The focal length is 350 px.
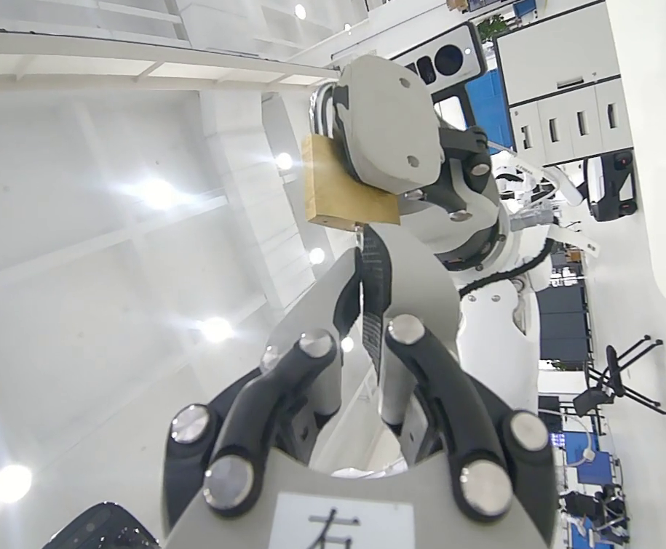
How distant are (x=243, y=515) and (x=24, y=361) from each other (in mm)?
3262

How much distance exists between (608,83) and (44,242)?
11.837 feet

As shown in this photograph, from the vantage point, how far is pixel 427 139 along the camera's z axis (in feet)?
0.454

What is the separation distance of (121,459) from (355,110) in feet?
11.754

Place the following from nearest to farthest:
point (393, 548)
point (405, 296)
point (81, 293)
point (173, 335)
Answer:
point (393, 548)
point (405, 296)
point (81, 293)
point (173, 335)

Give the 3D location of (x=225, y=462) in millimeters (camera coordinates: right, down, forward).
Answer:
(-19, 33, 63)

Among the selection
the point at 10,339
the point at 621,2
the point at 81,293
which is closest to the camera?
the point at 621,2

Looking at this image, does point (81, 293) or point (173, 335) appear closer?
point (81, 293)

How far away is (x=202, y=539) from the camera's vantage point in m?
0.055

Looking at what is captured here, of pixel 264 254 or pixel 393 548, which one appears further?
pixel 264 254

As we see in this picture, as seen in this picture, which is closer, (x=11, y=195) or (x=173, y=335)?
(x=11, y=195)

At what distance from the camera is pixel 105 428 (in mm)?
2790

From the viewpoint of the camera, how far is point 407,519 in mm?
56

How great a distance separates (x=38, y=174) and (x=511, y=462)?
3.444 meters

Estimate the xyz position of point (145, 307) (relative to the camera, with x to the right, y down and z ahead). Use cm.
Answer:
(-163.6, 29.2, 309.4)

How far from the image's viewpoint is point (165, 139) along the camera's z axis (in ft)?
10.828

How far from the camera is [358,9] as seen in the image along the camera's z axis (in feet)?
18.473

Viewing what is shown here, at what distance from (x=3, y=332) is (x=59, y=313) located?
1.172 ft

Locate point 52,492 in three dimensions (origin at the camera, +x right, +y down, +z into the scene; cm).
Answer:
(-201.8, 157.7, 248.3)

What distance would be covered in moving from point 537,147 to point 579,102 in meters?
0.281

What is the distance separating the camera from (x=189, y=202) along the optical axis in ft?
11.362

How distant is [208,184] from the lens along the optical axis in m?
3.629

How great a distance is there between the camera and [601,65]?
1.375m
